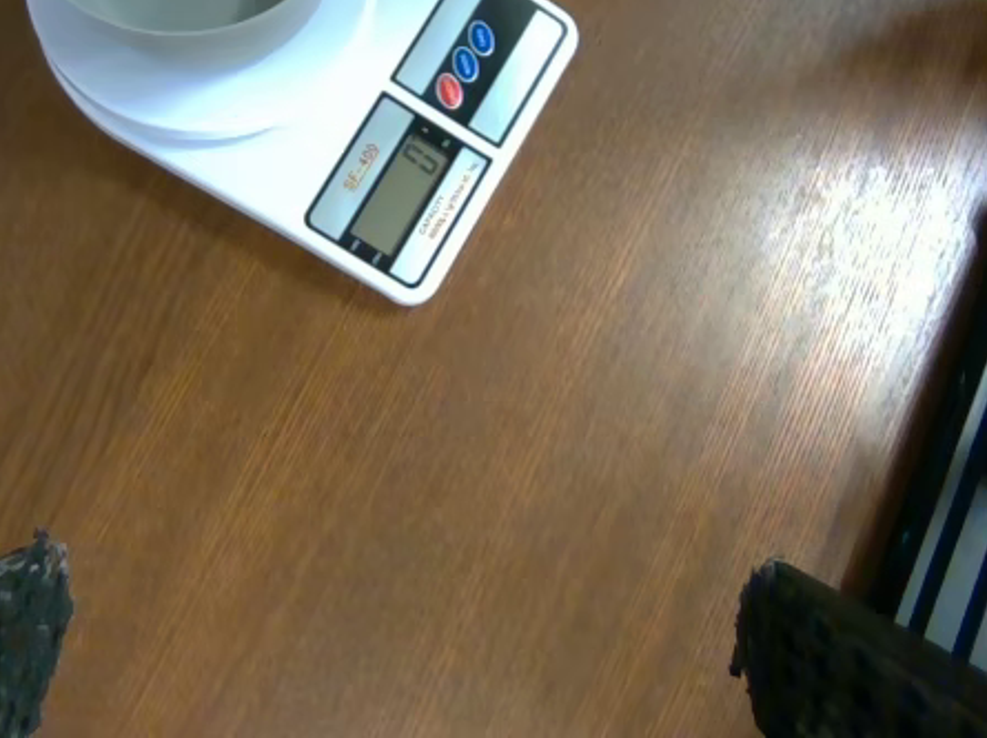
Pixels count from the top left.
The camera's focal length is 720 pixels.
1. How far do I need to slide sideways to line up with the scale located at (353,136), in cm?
For the scale located at (353,136): 2.6 centimetres to the left.
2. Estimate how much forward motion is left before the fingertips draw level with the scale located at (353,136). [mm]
239 millimetres ahead.
